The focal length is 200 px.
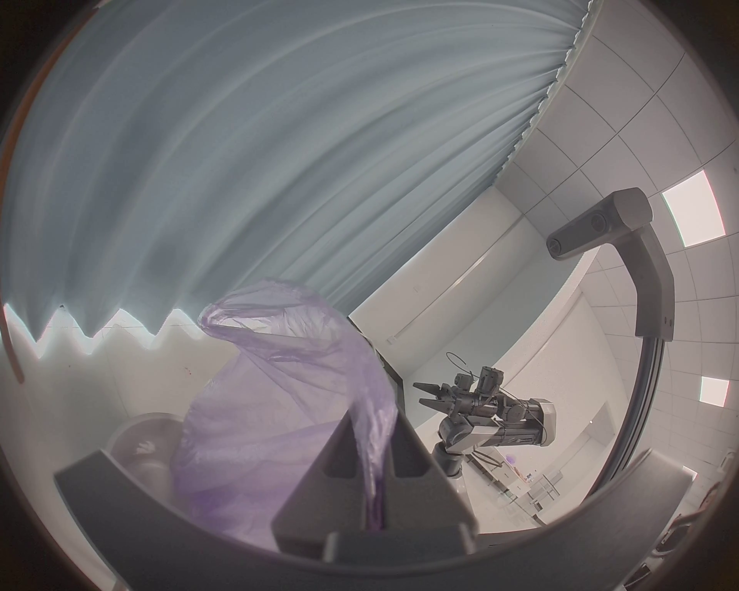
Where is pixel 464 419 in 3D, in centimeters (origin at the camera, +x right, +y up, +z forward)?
(22.6, -29.0, 39.8)

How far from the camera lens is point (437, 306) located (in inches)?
89.53

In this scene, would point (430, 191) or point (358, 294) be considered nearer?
point (430, 191)

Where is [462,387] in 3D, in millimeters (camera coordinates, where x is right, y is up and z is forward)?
(214, -210, 411)

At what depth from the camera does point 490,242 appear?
2.160 metres

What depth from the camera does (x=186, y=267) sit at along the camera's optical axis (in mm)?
383

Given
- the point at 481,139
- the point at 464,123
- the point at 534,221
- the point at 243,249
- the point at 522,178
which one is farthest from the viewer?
the point at 534,221

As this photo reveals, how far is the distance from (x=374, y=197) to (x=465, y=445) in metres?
0.901

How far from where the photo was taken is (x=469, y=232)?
2201 mm

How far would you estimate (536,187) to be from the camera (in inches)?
62.25

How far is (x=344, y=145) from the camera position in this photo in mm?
519

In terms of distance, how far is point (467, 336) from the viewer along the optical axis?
1.973 metres

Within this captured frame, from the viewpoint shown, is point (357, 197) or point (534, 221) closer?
point (357, 197)

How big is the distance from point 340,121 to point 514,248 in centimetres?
255.7

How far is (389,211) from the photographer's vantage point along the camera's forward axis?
99.1 cm

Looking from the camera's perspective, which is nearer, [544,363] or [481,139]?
[481,139]

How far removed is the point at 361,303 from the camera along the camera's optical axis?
2.391 m

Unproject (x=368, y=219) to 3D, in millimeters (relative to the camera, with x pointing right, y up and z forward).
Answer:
(-1, 368, 921)

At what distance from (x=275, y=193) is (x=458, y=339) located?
86.01 inches

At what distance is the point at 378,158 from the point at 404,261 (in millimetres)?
1684

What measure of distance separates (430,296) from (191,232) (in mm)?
2242

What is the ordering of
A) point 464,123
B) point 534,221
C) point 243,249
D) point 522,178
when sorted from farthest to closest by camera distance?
point 534,221 > point 522,178 > point 464,123 > point 243,249

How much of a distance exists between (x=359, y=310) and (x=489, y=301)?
156.9cm
